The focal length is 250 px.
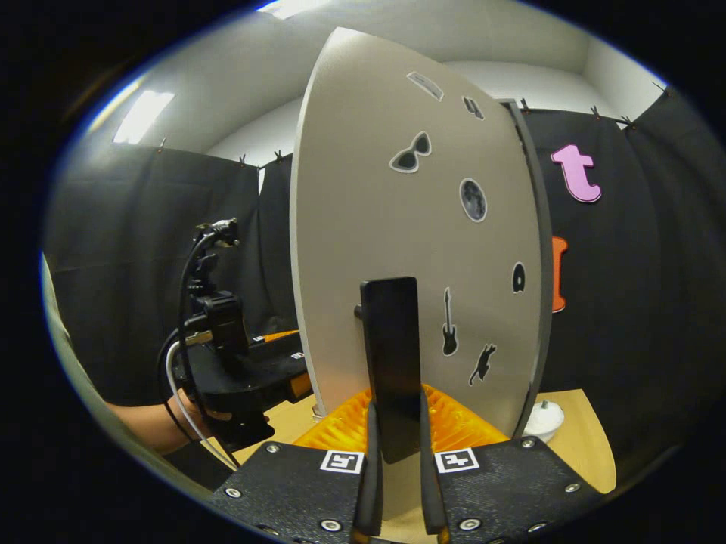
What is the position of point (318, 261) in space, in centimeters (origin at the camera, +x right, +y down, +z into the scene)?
(-2.2, -0.6, 11.7)

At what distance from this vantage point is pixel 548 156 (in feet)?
1.912

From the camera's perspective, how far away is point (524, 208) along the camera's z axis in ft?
0.825

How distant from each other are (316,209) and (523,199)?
277mm

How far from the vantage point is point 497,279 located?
8.11 inches

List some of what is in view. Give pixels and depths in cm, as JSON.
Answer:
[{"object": "dark door handle", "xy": [391, 363], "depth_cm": 10.5}]

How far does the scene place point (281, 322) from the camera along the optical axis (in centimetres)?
110.5

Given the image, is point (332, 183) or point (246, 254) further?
point (246, 254)

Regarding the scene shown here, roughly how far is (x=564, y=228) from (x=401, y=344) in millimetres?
833

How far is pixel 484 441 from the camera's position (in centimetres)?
6.2

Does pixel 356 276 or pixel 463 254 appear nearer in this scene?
pixel 356 276

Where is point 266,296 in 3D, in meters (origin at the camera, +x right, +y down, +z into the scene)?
(-0.489, 0.136, 1.151)

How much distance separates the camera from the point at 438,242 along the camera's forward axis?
161 mm

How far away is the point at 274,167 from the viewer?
113.5cm

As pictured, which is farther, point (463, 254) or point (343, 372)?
point (463, 254)

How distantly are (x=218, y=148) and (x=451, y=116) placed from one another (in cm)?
257.0

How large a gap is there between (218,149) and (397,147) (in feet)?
8.451

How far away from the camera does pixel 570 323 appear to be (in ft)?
1.924
